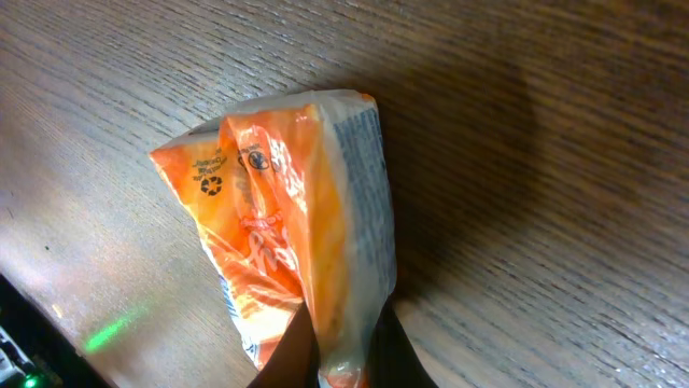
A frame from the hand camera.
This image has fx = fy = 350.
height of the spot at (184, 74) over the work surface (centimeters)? 0.0 cm
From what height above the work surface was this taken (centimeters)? 6.9 cm
